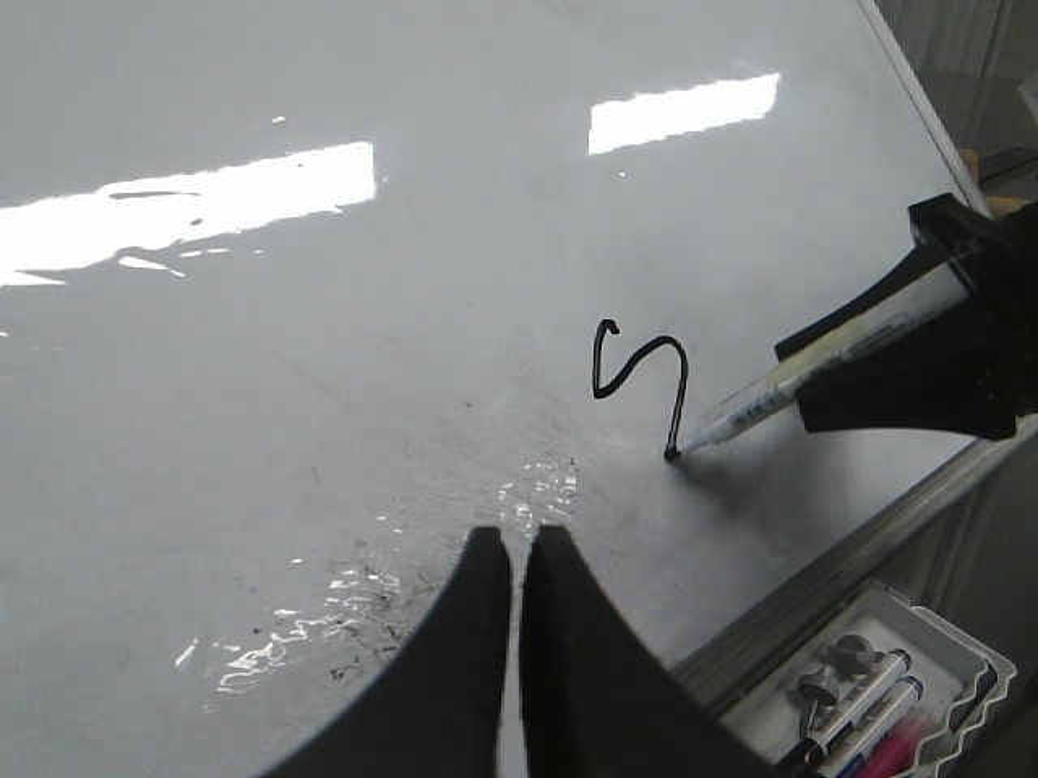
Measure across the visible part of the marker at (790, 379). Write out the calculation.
Real span: about 12.8 cm
Edges: (680, 446), (959, 278)
Span in the image = sqrt((959 - 680)^2 + (446 - 278)^2) = 326 px
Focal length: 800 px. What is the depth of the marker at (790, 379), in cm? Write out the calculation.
Depth = focal length * real span / span in the image = 800 * 12.8 / 326 = 31.4 cm
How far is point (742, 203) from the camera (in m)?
0.435
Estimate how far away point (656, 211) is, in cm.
39.4
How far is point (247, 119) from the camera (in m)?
0.290
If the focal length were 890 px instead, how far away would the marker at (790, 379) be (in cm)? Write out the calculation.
Depth = focal length * real span / span in the image = 890 * 12.8 / 326 = 34.9 cm
